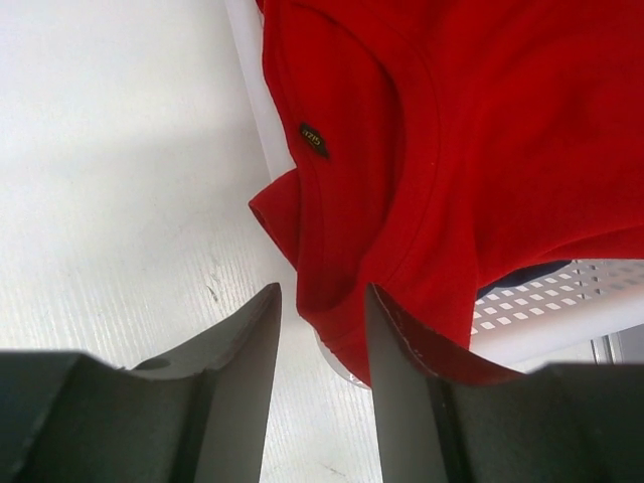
Pixel (5, 175) is at a depth of 10.8 inches.
From the viewpoint of this photo, pixel (184, 32) is 11.2 inches away.
In camera coordinates, pixel (614, 114) has a depth of 7.4 inches.
Looking through the camera, pixel (498, 214) is about 8.1 inches away.
Pixel (158, 244) appears at a camera distance of 11.4 inches.
Pixel (384, 91) is at a depth of 8.3 inches.
The distance from pixel (5, 175) to pixel (158, 244) is 4.5 inches.
The z-distance from the camera to pixel (219, 250) is 11.6 inches.
